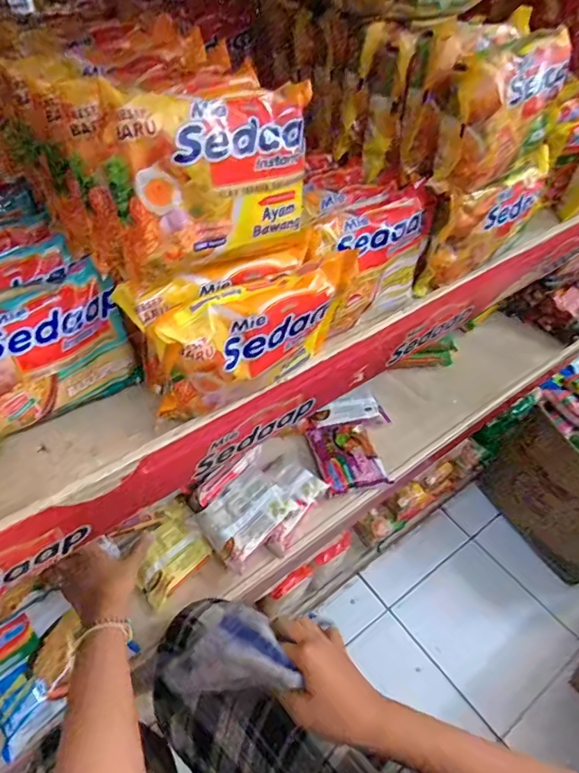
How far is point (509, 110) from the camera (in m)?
0.362
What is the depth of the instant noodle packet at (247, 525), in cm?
69.1
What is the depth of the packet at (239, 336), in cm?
33.0
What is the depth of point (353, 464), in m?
0.776
